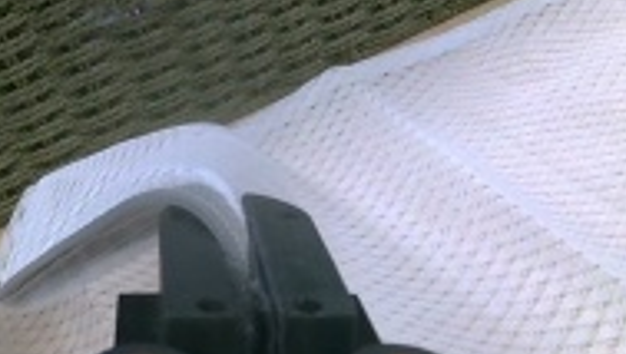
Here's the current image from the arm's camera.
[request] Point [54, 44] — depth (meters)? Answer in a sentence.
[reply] The camera is 0.277 meters from point [54, 44].
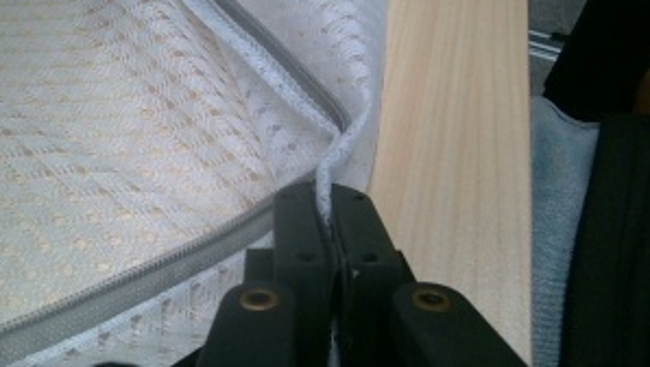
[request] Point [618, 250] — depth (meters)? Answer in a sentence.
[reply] The camera is 0.179 meters from point [618, 250].
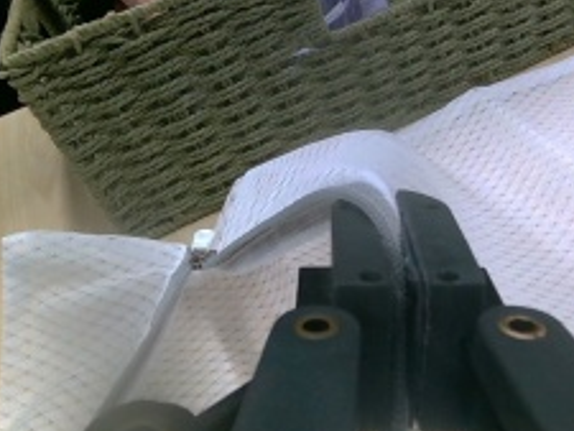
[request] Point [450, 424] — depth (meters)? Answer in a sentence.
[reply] The camera is 0.079 meters from point [450, 424].
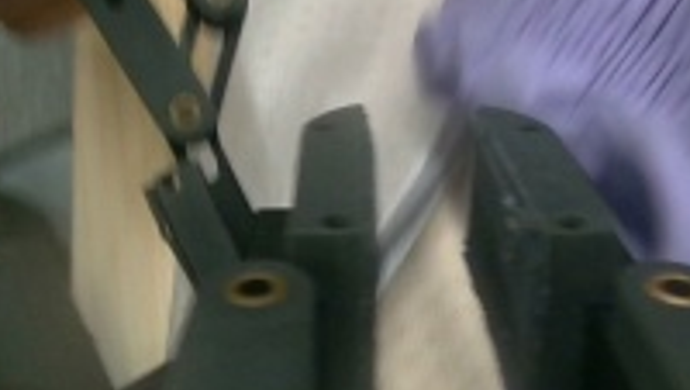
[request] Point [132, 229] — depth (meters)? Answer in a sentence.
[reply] The camera is 0.203 meters from point [132, 229].
